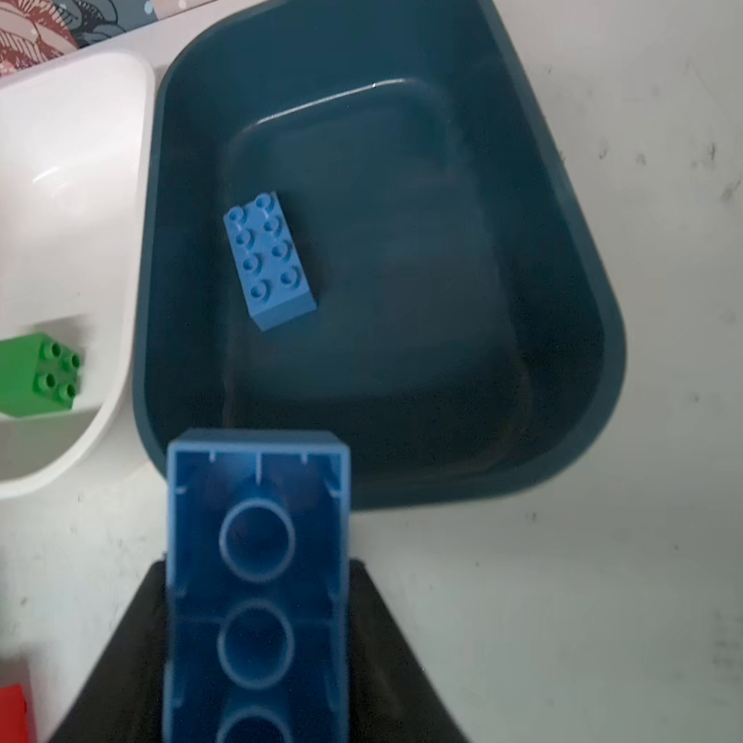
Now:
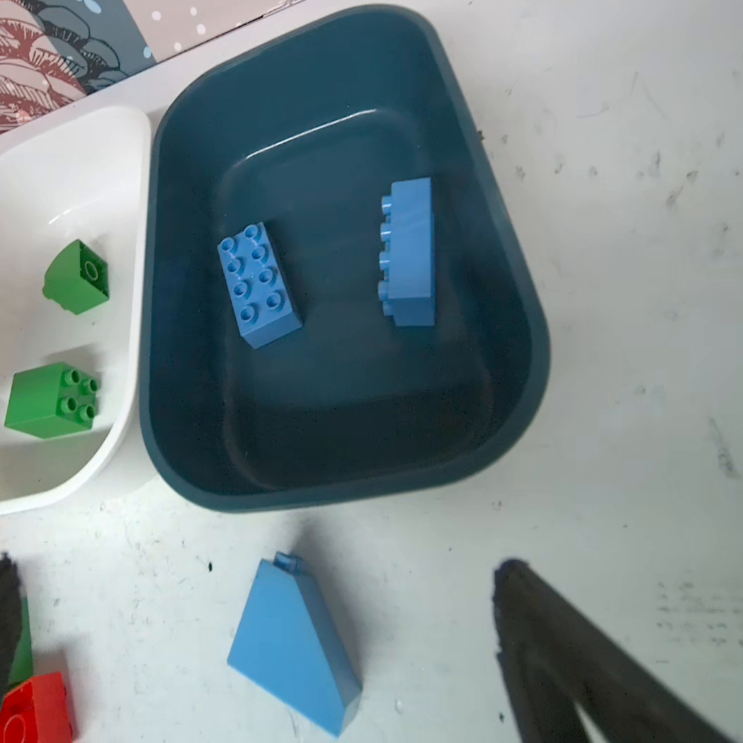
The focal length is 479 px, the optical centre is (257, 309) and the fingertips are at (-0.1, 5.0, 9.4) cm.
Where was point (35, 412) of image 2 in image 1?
[7, 388]
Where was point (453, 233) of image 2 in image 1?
[490, 216]
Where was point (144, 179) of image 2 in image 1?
[144, 136]
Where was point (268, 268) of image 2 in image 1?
[283, 241]
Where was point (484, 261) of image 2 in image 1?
[533, 247]
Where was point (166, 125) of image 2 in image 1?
[172, 76]
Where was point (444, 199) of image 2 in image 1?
[480, 178]
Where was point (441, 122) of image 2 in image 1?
[483, 93]
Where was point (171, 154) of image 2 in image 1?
[176, 110]
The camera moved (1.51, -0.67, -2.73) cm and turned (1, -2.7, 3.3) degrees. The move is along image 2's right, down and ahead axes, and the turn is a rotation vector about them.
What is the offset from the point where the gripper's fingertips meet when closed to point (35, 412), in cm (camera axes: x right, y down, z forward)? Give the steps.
Match in image 1: (7, 388)
Lens distortion: small
Corrected for the turn = (7, 388) rotated by (-1, 2.7, -3.3) degrees = (39, 408)
Parallax in x = 39 − 35 = 4 px, too small to triangulate
Depth ≈ 27.6 cm
Right of the camera ≈ -12.8 cm
Down from the camera ≈ 5.6 cm
From the fingertips = (right, down, depth) − fingertips = (-12.8, 5.6, 27.6) − (-0.1, 5.0, 9.4) = (-12.7, 0.6, 18.2) cm
Would the fingertips close on that exact spot? no
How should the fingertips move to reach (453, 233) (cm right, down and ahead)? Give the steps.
Match in image 1: (490, 216)
Lens distortion: small
Corrected for the turn = (490, 216) rotated by (-1, 2.7, -3.3) degrees = (512, 208)
Parallax in x = 512 − 453 = 59 px
Pixels from centre = 512 − 257 = 255 px
Depth = (focal length × move right − pixels from centre × move ahead) ÷ parallax = (479 × 1.51 − 255 × (-2.73)) ÷ 59 = (723.29 − (-696.15)) ÷ 59 = 1419.44 ÷ 59 = 24.1 cm
Right of the camera ≈ 9.9 cm
Down from the camera ≈ -3.6 cm
From the fingertips = (right, down, depth) − fingertips = (9.9, -3.6, 24.1) − (-0.1, 5.0, 9.4) = (10.0, -8.6, 14.7) cm
Would the fingertips close on that exact spot? no
